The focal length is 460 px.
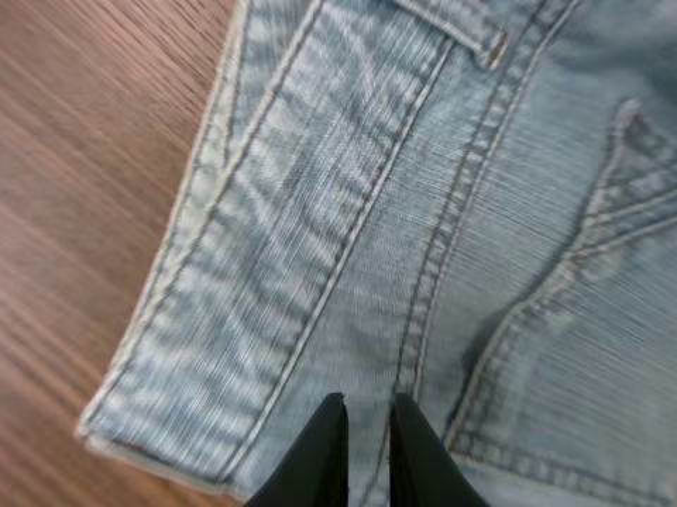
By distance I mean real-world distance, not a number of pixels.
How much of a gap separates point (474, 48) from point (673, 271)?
0.114m

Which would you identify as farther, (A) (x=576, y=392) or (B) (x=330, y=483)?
(A) (x=576, y=392)

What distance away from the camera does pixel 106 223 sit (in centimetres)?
15.2

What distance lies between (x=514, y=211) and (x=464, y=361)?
5.4 centimetres

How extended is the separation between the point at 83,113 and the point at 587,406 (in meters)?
0.203

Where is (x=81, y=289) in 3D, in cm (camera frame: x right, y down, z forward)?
(-8.3, 1.2, 15.4)

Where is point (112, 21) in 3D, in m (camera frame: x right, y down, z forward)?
(-0.068, -0.070, 0.143)

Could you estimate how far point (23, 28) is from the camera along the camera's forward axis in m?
0.141

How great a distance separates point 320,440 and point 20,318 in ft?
0.421

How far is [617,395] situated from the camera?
170 mm

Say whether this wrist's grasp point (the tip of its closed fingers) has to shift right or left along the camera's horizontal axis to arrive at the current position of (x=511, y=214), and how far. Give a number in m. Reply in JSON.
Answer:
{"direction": "right", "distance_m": 0.051}

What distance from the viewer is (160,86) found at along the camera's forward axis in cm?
14.7

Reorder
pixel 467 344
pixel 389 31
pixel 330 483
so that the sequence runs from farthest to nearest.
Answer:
pixel 467 344 > pixel 389 31 > pixel 330 483

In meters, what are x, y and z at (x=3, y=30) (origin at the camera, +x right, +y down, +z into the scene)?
(-0.098, -0.065, 0.141)

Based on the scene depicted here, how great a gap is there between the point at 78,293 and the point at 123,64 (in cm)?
7.4

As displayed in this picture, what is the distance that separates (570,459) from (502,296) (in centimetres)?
7.3

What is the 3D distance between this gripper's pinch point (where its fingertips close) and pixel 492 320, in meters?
0.078

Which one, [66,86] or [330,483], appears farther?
[66,86]

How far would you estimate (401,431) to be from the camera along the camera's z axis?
0.075m

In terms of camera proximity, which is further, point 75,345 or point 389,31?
point 75,345

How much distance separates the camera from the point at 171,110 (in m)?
0.149

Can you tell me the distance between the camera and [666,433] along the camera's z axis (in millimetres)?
176

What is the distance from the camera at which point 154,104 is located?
0.485 ft

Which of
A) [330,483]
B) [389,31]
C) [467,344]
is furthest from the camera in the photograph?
[467,344]

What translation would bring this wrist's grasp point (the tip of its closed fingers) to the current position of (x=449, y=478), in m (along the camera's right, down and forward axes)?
(0.009, -0.004, -0.035)

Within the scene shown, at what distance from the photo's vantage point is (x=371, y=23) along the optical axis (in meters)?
0.134

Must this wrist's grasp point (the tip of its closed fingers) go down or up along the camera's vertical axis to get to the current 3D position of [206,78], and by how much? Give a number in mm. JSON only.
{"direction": "up", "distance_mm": 90}
